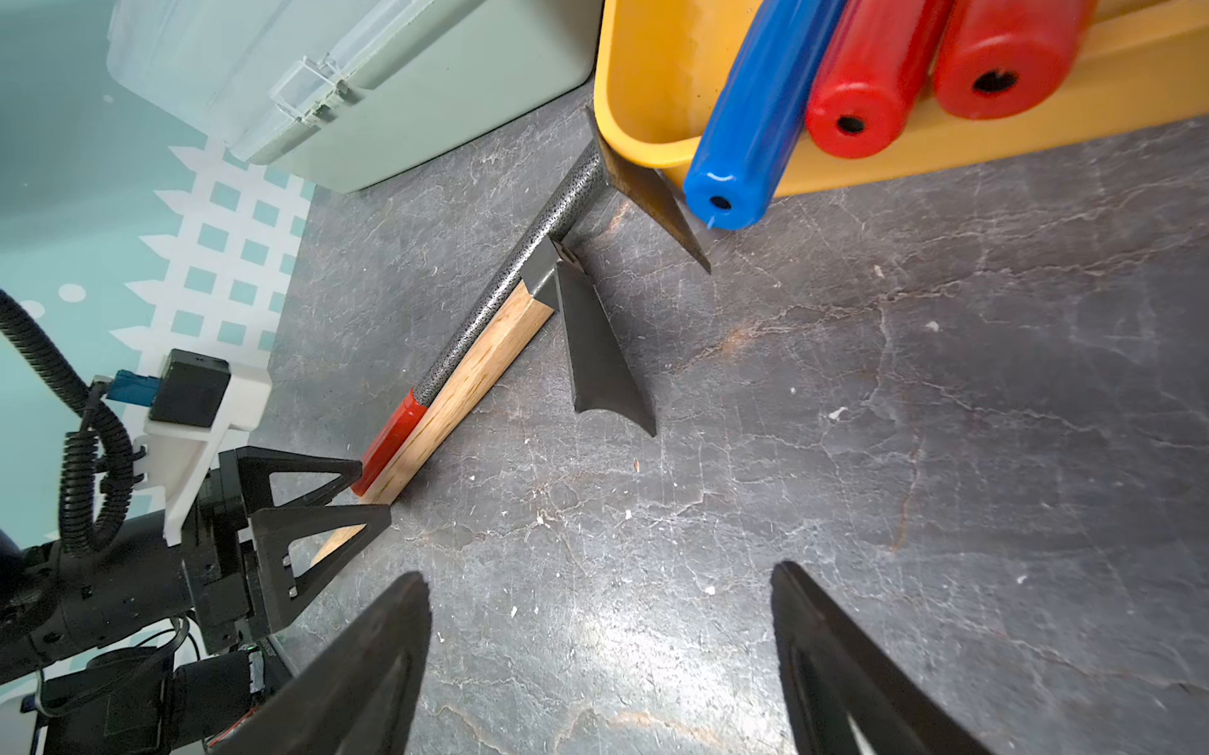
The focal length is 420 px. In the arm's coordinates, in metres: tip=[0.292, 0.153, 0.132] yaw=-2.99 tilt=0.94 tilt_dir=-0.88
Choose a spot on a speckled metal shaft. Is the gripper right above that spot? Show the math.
Speckled metal shaft: at (491, 302)
Where the gripper would land: (753, 558)
Offset right in the picture ≈ -0.155 m
Offset up in the picture ≈ 0.148 m
Picture right, in the arm's axes = (cos(yaw), sin(yaw)) = (cos(-2.99), sin(-2.99)) = (-0.989, -0.151)
Picture up, in the arm's axes = (-sin(yaw), cos(yaw)) = (0.151, -0.989)
Move = offset right * picture right + offset up * picture up = -0.155 * (-0.989, -0.151) + 0.148 * (0.151, -0.989) = (0.176, -0.123) m
Goal = tip + move = (0.292, 0.153) + (0.176, -0.123) = (0.468, 0.030) m
Length of the move = sqrt(0.176^2 + (-0.123)^2) = 0.215 m
Lined up (within 0.02 m)? 0.215 >= 0.02, so no
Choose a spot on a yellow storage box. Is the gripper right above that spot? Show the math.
Yellow storage box: at (641, 65)
Where the gripper would land: (753, 558)
Offset right in the picture ≈ -0.015 m
Offset up in the picture ≈ 0.224 m
Picture right, in the arm's axes = (cos(yaw), sin(yaw)) = (cos(-2.99), sin(-2.99)) = (-0.989, -0.151)
Picture up, in the arm's axes = (-sin(yaw), cos(yaw)) = (0.151, -0.989)
Move = offset right * picture right + offset up * picture up = -0.015 * (-0.989, -0.151) + 0.224 * (0.151, -0.989) = (0.049, -0.219) m
Goal = tip + move = (0.292, 0.153) + (0.049, -0.219) = (0.341, -0.066) m
Length of the move = sqrt(0.049^2 + (-0.219)^2) = 0.224 m
Lined up (within 0.02 m)? 0.224 >= 0.02, so no
